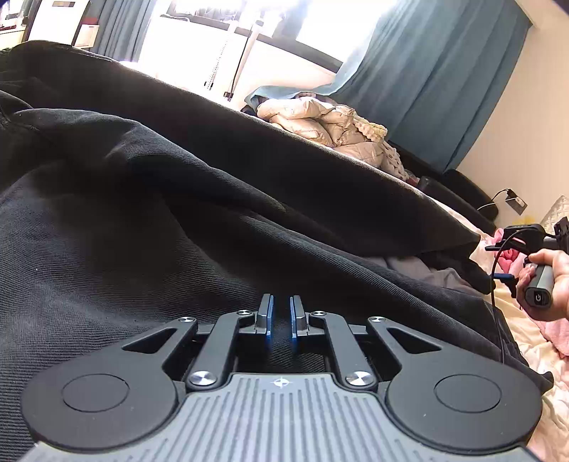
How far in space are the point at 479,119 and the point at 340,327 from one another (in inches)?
87.98

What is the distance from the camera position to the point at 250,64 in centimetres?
137.7

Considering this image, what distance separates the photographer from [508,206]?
3.956 feet

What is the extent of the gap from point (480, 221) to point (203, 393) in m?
1.563

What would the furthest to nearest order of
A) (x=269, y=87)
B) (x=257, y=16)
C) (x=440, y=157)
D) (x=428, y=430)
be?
(x=440, y=157)
(x=269, y=87)
(x=257, y=16)
(x=428, y=430)

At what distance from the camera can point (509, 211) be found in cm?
118.7

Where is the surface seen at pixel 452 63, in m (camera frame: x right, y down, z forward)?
(1.170, -1.187, 1.234)

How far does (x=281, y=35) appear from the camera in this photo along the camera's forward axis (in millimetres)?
1353

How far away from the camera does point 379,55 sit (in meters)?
1.253

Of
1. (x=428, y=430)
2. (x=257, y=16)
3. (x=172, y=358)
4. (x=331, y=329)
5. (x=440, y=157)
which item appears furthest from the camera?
(x=440, y=157)

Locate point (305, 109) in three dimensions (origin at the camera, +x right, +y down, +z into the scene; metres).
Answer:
(0.105, -0.551, 1.053)

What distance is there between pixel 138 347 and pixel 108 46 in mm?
1909

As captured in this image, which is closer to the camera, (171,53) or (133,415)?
(133,415)

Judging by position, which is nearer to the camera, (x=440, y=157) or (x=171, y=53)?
(x=171, y=53)

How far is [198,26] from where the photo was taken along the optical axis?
1.186 m

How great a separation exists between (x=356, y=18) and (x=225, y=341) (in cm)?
196.6

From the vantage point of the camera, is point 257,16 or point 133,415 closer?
point 133,415

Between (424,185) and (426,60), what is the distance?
949mm

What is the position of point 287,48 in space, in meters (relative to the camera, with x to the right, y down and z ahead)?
(0.042, -1.187, 1.374)

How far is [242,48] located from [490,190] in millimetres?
1844

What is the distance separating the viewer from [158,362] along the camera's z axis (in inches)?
2.46

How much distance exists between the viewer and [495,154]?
1.362 meters

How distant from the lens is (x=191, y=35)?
1.209 metres
